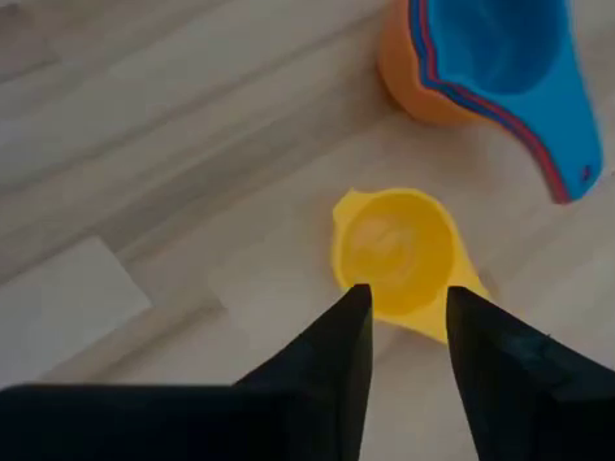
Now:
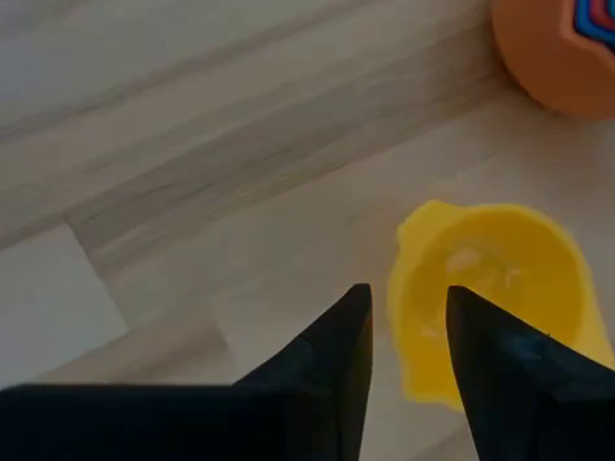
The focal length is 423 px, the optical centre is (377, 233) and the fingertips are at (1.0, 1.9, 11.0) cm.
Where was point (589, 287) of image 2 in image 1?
[454, 237]
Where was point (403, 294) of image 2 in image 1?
[340, 252]
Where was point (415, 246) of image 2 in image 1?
[344, 222]
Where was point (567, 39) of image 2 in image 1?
[418, 88]
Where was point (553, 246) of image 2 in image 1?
[430, 212]
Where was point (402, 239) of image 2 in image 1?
[336, 218]
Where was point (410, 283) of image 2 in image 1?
[344, 246]
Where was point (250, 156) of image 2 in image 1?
[222, 173]
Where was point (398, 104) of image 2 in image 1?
[322, 126]
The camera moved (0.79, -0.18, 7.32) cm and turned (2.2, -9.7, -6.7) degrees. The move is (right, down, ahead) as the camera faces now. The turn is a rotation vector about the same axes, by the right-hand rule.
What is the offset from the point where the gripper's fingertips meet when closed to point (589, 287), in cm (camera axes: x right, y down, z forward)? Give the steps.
In image 1: (454, 237)
Lens distortion: small
With the camera's turn undone = (454, 237) rotated by (-2.2, 9.7, 6.7) degrees = (529, 268)
Shift in x = 529 - 589 = -60 px
Pixels from centre = 529 - 377 = 152 px
Depth = (focal length * move right - pixels from centre * move ahead) / shift = (423 * 0.79 - 152 * 7.32) / (-60) = (334.17 - 1112.64) / (-60) = -778.47 / (-60) = 13.0 cm
Right of the camera = (x - centre x) * depth / focal length = (589 - 377) * 13.0 / 423 = 6.5 cm
Down from the camera = (y - centre y) * depth / focal length = (287 - 233) * 13.0 / 423 = 1.7 cm
From the fingertips = (right, down, depth) - fingertips = (6.5, 1.7, 13.0) - (1.0, 1.9, 11.0) = (5.5, -0.2, 2.0) cm
If I closed now, would that point be between the fingertips? no
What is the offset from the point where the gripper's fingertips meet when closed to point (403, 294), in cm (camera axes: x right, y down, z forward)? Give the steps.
In image 1: (340, 252)
Lens distortion: small
With the camera's turn undone = (340, 252) rotated by (-2.2, 9.7, 6.7) degrees = (409, 268)
Shift in y = 268 - 294 = -26 px
Pixels from centre = 268 - 233 = 35 px
Depth = (focal length * move down - pixels from centre * move ahead) / shift = (423 * (-0.18) - 35 * 7.32) / (-26) = (-76.14 - 256.2) / (-26) = -332.34 / (-26) = 12.8 cm
Right of the camera = (x - centre x) * depth / focal length = (403 - 377) * 12.8 / 423 = 0.8 cm
Down from the camera = (y - centre y) * depth / focal length = (294 - 233) * 12.8 / 423 = 1.8 cm
From the fingertips = (right, down, depth) - fingertips = (0.8, 1.8, 12.8) - (1.0, 1.9, 11.0) = (-0.2, -0.1, 1.8) cm
If I closed now, would that point be between the fingertips? no
